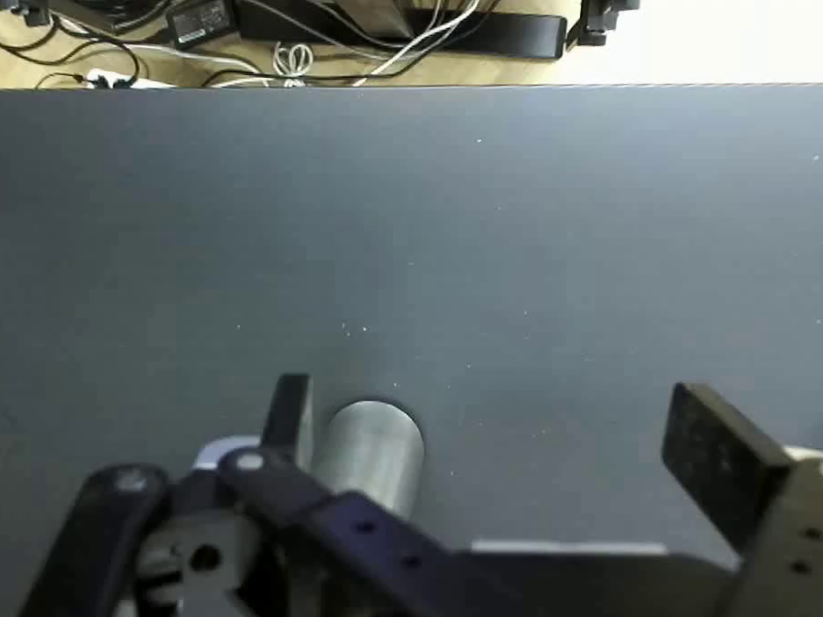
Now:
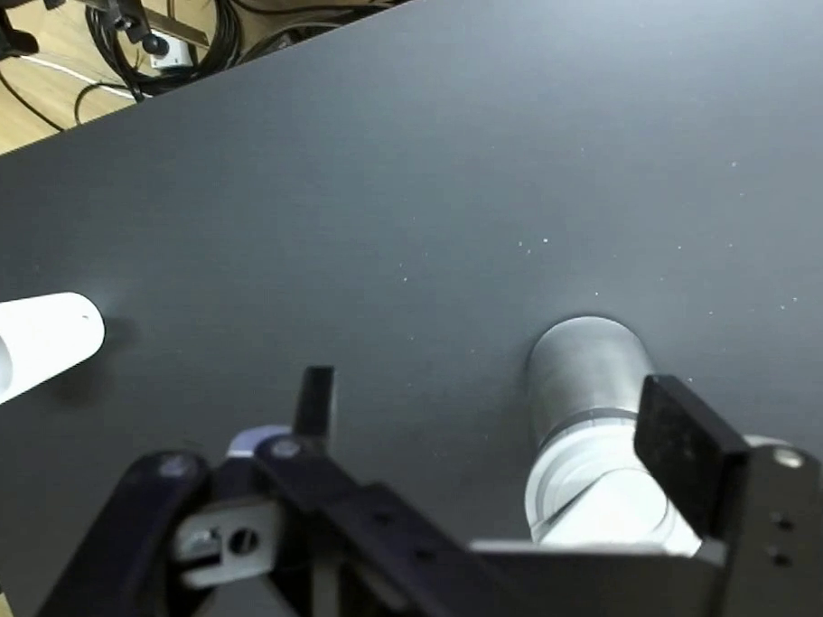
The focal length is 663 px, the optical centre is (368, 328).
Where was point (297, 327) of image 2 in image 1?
[132, 340]
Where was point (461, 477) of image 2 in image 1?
hidden
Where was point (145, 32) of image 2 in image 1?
out of view
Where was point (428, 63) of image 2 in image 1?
[302, 147]
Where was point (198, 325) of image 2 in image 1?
[37, 312]
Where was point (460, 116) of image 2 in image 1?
[318, 202]
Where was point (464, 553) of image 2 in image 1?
on the gripper
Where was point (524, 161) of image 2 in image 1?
[364, 257]
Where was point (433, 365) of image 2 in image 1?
[247, 405]
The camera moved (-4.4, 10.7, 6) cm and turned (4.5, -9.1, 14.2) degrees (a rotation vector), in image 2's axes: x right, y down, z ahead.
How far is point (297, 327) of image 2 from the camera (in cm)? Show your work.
Same point in image 1: (132, 340)
Lens distortion: small
Corrected for the turn = (132, 340) rotated by (-4.5, 9.1, -14.2) degrees = (259, 433)
Disparity in y = 433 − 327 = 106 px
Pixels from centre = 433 − 328 = 105 px
Depth = (focal length × move down − pixels from centre × move ahead) ÷ disparity = (663 × 10.7 − 105 × 6) ÷ 106 = (7094.1 − 630) ÷ 106 = 6464.1 ÷ 106 = 61.0 cm
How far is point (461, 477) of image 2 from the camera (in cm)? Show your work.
Same point in image 1: hidden, so can't triangulate
Depth by eye ≈ 60.6 cm
